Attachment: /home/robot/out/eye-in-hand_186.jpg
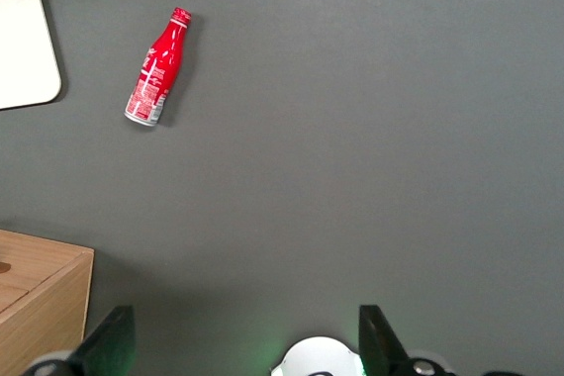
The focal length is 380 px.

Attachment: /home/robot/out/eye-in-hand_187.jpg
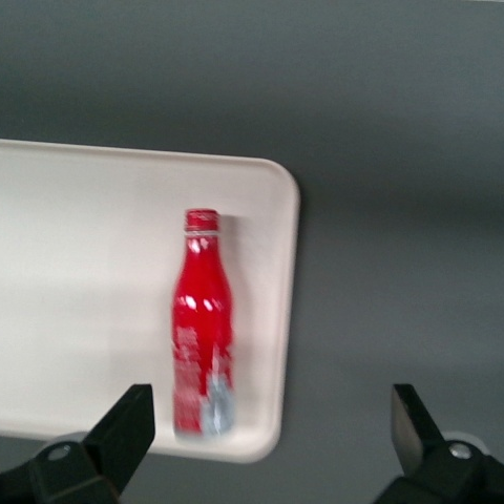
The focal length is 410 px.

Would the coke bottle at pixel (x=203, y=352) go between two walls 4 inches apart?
Yes.
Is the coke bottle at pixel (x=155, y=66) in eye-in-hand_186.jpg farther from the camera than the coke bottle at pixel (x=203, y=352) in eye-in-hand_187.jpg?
Yes.
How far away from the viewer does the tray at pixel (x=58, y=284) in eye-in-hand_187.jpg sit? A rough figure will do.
About 15 inches.
